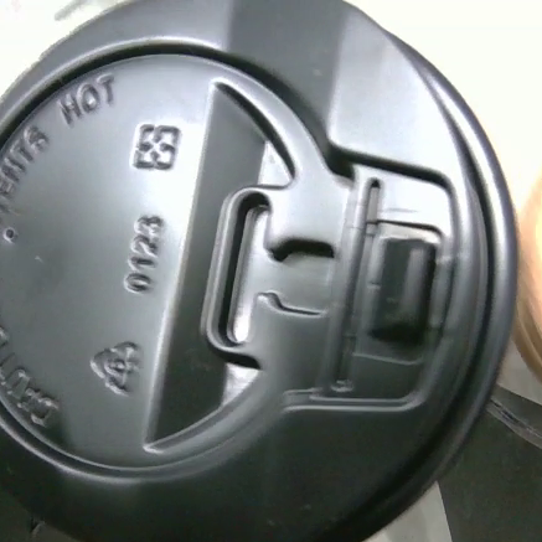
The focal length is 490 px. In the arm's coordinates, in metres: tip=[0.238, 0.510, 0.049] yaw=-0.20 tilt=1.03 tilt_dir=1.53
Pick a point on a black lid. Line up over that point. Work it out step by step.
Black lid: at (231, 259)
Spot straight below the gripper: (274, 355)
Error right in the picture ≈ 0.020 m, after correcting for the viewing angle (in raw pixels, the point is left of the landing spot)
Error up in the picture ≈ 0.012 m
Picture right, in the arm's axes = (cos(yaw), sin(yaw)) = (cos(-0.20), sin(-0.20)) = (0.980, -0.199)
Picture up, in the arm's axes = (-sin(yaw), cos(yaw)) = (0.199, 0.980)
Move = error right × picture right + error up × picture up = 0.020 × (0.980, -0.199) + 0.012 × (0.199, 0.980) = (0.022, 0.008) m
Goal = tip + move = (0.238, 0.510) + (0.022, 0.008) = (0.260, 0.518) m
Distance to move = √(0.022² + 0.008²) = 0.023 m
Lined up before the move (within 0.02 m)? 0.023 ≥ 0.02, so no
